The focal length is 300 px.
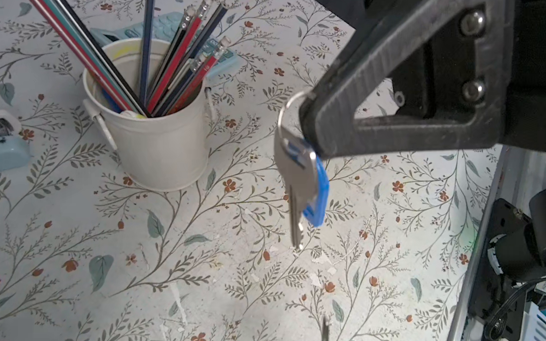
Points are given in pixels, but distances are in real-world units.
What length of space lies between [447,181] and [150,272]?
1.378 ft

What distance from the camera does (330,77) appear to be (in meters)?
0.098

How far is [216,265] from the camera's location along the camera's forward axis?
33.1cm

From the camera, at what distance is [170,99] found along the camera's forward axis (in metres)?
0.321

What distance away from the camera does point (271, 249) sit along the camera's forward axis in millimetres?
348

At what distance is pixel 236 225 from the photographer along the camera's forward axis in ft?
1.176

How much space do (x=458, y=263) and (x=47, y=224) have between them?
47.5 centimetres

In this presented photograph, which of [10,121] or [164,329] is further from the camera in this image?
[10,121]

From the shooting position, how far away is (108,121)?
28.5cm

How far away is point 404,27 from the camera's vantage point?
3.58 inches

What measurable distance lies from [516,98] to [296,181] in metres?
0.087

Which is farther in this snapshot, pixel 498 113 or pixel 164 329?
pixel 164 329

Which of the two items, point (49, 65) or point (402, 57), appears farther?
point (49, 65)

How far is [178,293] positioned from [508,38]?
0.319m

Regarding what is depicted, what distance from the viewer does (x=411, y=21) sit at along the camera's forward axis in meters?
0.091

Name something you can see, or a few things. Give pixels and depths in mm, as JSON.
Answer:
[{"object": "key", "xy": [300, 181], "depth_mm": 107}]

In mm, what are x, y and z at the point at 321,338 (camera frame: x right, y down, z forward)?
(52, 166, 302)

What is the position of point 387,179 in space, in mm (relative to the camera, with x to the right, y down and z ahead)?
(168, 14, 424)
